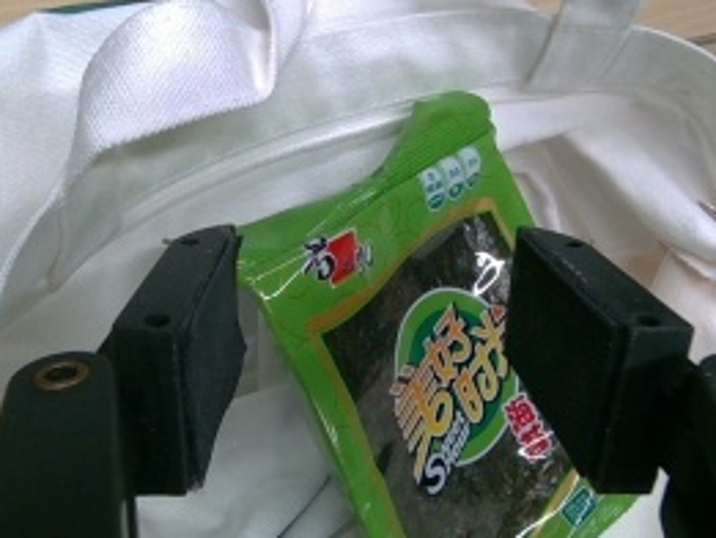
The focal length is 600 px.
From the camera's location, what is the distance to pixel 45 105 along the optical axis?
0.14m

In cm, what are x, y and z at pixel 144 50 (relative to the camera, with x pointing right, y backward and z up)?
(-3.9, -10.8, 4.0)

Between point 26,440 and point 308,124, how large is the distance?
13.4 cm

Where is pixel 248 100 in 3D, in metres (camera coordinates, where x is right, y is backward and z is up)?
(-0.023, -0.127, 0.036)

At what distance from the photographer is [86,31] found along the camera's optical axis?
0.14 m

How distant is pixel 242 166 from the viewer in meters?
0.17

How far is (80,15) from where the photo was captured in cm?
14.6

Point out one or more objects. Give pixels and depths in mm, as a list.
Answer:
- seaweed packet (443, 388): 163 mm

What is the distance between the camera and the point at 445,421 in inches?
6.37

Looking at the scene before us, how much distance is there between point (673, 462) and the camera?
0.08 meters

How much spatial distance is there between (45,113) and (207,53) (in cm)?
4.5

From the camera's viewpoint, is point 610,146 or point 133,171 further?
point 610,146

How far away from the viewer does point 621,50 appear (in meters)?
0.20

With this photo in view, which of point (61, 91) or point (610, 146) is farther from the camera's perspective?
point (610, 146)

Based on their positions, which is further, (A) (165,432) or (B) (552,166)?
(B) (552,166)

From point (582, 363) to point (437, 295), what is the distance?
7.8 cm

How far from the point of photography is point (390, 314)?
0.512ft

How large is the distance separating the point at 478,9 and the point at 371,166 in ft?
0.19
